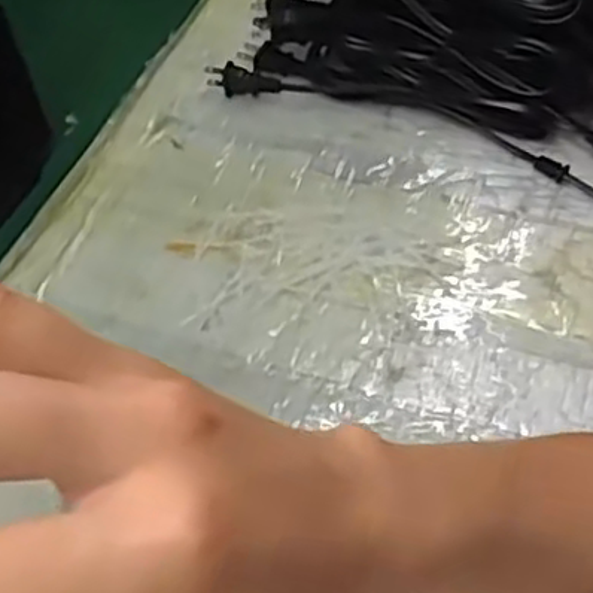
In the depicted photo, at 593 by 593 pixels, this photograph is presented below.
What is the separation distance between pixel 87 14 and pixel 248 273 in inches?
26.62

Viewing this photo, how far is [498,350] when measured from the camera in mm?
535

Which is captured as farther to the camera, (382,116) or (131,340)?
(382,116)

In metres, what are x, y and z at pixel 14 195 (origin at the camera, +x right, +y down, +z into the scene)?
(-0.203, -0.074, 0.676)

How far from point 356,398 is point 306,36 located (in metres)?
0.295

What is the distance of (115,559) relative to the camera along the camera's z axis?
0.172m

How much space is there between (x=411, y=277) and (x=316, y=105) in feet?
0.582

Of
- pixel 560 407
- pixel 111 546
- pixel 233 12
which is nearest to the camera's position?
pixel 111 546

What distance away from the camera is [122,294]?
0.583 m

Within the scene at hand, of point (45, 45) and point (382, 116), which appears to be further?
point (45, 45)

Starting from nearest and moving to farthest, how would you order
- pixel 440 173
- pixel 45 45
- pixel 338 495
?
pixel 338 495
pixel 440 173
pixel 45 45

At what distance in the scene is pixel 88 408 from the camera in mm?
184

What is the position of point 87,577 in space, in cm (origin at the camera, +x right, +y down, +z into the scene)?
(-3.6, 4.9, 17.0)

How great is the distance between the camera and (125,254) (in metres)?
0.598

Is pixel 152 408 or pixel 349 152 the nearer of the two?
pixel 152 408

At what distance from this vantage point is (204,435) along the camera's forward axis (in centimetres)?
19.5

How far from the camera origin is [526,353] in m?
0.533

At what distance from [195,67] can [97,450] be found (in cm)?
55.3

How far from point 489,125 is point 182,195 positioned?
225 mm

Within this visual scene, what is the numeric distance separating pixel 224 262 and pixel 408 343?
0.432 ft

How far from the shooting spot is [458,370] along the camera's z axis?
0.530 metres

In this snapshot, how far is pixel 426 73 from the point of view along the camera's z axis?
0.651m

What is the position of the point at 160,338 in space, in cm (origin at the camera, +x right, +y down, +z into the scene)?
(-8.0, 2.4, 55.8)
